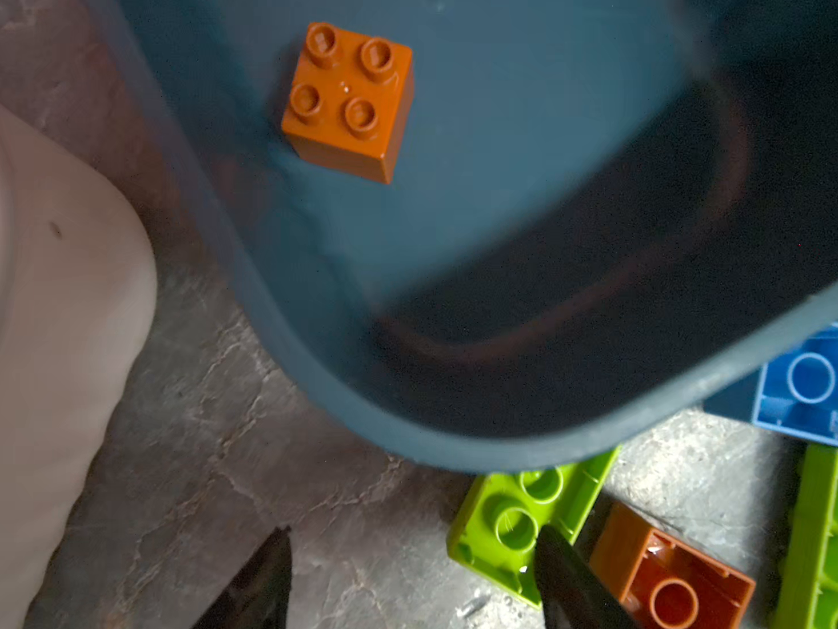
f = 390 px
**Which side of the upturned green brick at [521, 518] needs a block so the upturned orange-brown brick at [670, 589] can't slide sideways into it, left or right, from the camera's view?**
right

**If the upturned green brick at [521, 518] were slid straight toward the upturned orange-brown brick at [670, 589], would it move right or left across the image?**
right

